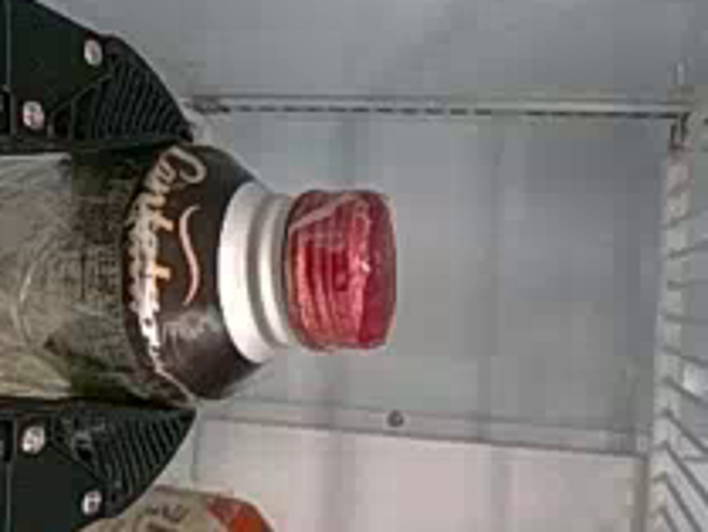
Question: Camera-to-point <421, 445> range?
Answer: ~424 mm

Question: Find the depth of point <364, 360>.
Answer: ~453 mm

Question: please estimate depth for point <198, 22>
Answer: ~314 mm

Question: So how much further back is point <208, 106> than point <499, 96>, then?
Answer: ~60 mm

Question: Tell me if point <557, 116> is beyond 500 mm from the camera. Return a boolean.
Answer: false

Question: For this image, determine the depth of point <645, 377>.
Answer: ~412 mm

